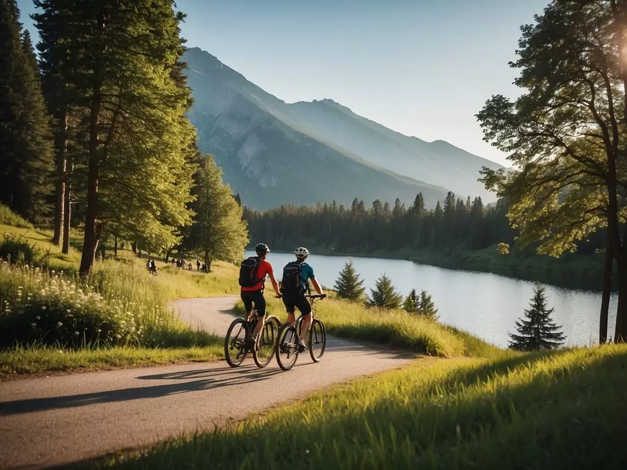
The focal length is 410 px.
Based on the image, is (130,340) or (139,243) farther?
(139,243)

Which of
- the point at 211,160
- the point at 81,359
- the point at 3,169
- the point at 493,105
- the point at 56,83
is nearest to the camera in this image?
the point at 81,359

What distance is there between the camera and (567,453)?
2637 mm

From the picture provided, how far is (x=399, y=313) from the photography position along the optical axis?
680 inches

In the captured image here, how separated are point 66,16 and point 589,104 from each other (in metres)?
19.3

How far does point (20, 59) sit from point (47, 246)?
22218 mm

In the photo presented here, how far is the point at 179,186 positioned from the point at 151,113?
122 inches

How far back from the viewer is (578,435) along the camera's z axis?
9.16 feet

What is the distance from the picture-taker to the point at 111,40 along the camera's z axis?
1571cm

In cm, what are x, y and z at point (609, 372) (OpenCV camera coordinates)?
(338, 157, 463)

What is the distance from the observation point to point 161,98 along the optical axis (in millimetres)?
16289

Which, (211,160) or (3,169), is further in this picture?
(211,160)

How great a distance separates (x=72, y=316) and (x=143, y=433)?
5.23 meters

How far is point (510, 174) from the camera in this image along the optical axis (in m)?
17.0

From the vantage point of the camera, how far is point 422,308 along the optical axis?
35.5 metres

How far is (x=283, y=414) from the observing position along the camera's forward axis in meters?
5.09

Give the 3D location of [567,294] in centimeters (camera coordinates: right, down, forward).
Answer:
(3309, 777, 5297)

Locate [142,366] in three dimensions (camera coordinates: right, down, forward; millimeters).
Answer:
(-3247, 2505, 7992)

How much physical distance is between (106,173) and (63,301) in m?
9.00

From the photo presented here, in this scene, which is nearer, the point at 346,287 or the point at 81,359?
the point at 81,359

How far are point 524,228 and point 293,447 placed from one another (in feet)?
54.0

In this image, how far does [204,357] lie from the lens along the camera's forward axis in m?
9.28

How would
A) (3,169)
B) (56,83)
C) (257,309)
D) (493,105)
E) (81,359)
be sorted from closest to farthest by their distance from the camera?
(81,359)
(257,309)
(493,105)
(56,83)
(3,169)
